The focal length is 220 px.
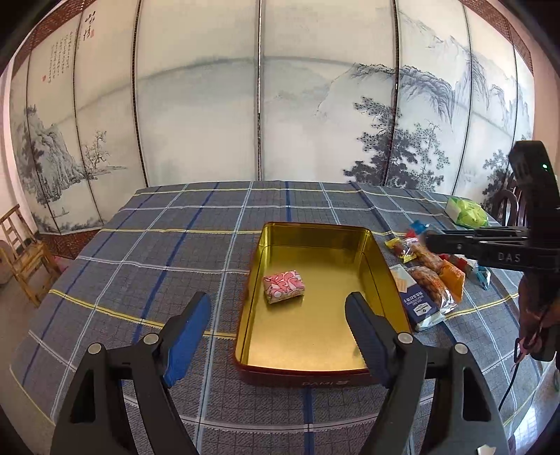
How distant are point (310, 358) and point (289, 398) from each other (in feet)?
0.173

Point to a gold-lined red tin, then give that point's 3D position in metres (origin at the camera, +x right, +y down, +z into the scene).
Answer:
(378, 273), at (0.144, 0.051, 0.286)

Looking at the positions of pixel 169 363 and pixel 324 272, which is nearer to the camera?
pixel 169 363

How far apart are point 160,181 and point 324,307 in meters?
0.830

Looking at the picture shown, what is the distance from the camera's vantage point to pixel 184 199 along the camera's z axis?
0.541m

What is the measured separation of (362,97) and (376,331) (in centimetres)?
79.1

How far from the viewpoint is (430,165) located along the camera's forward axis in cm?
74.7

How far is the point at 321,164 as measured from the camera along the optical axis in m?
0.762

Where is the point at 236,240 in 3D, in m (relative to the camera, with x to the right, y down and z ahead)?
(-0.078, 0.005, 0.387)

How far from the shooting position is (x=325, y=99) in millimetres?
618

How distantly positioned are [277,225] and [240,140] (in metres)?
0.508

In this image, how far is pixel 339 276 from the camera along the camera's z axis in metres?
0.316

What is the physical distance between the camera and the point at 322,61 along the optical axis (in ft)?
1.754

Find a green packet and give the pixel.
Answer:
(467, 215)

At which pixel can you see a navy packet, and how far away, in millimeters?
[418,303], 244 millimeters

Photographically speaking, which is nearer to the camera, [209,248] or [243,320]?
[243,320]

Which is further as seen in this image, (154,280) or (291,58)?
(291,58)

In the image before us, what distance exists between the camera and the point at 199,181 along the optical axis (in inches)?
31.27

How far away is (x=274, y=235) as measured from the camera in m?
0.357

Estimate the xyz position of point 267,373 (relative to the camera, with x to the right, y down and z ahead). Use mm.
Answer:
(-9, 114, 155)
